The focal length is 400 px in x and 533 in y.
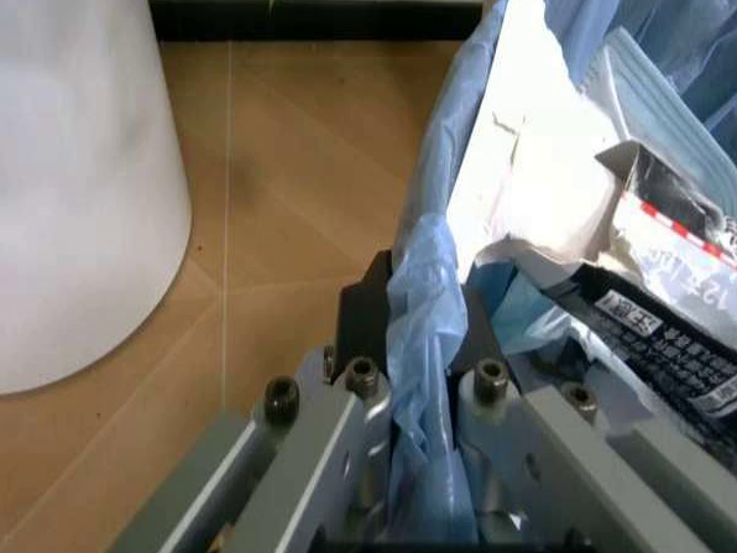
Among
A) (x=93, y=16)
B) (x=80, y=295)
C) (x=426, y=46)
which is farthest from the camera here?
(x=426, y=46)

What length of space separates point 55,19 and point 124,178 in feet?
0.396

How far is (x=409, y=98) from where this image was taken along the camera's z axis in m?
0.749

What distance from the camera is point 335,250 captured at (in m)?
0.565

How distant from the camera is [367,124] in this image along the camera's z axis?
2.299ft

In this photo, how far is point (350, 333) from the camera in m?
0.112

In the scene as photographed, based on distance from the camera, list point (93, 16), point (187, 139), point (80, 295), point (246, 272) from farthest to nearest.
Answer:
point (187, 139), point (246, 272), point (80, 295), point (93, 16)

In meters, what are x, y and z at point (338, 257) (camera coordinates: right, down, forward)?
(-0.042, -0.020, 0.559)

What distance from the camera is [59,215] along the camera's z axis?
33.5cm

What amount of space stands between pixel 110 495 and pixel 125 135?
262 mm

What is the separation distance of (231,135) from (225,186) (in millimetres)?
88

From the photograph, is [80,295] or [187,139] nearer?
[80,295]

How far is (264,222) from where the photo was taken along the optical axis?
572 mm

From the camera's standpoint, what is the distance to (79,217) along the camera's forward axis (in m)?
0.350

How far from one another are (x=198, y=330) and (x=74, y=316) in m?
0.124

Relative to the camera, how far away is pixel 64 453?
403 mm

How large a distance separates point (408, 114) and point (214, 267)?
40.1cm

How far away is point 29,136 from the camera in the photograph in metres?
0.289

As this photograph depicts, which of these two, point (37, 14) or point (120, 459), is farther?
point (120, 459)

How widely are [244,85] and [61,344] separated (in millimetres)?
439

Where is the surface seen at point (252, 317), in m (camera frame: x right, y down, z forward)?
(-0.144, 0.038, 0.500)

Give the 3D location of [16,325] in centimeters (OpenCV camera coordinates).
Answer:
(-32.0, 3.4, 36.4)

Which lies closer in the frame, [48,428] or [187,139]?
[48,428]
